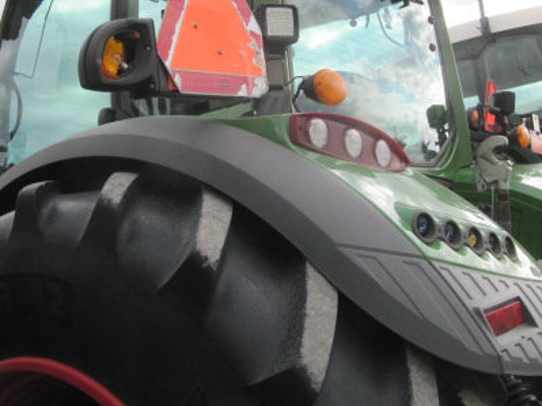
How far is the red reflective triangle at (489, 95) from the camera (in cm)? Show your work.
Edge pixels: (490, 79), (491, 132)
Real span ~ 23.7 cm
Apparent span = sqrt((491 - 490)**2 + (132 - 79)**2) = 53 px
Focal length ~ 660 px
Depth = focal length * real span / apparent span = 660 * 23.7 / 53 = 295.1 cm
